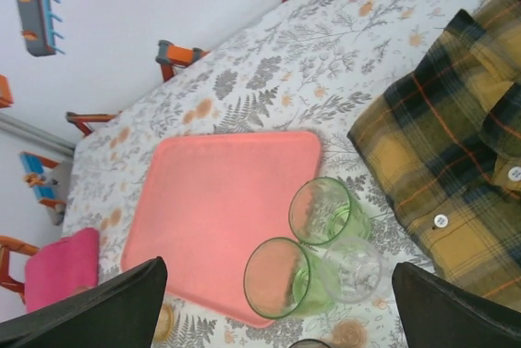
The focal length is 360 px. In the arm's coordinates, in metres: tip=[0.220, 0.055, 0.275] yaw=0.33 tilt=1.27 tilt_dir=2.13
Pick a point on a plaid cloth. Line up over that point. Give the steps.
Plaid cloth: pixel (485, 108)
Where the gripper would land: (436, 313)
Error right in the picture ≈ 0.075 m
Error up in the picture ≈ 0.180 m
Picture right, in the arm's axes = (cos(yaw), sin(yaw)) = (cos(0.33), sin(0.33)) = (0.946, 0.324)
Picture up, in the arm's axes = (-sin(yaw), cos(yaw)) = (-0.324, 0.946)
Move = error right × picture right + error up × picture up = 0.075 × (0.946, 0.324) + 0.180 × (-0.324, 0.946) = (0.013, 0.195) m
Goal = tip + move = (0.220, 0.055) + (0.013, 0.195) = (0.233, 0.250) m
Distance to move = √(0.013² + 0.195²) = 0.195 m
Lined up before moving (within 0.02 m)? 0.195 ≥ 0.02, so no
